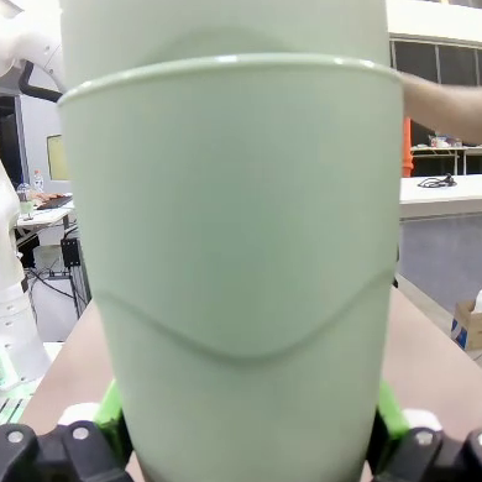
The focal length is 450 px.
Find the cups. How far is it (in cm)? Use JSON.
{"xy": [234, 236], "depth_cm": 6.9}
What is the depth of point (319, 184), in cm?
6.8
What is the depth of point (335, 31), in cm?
6.7
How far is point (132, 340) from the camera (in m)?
0.08
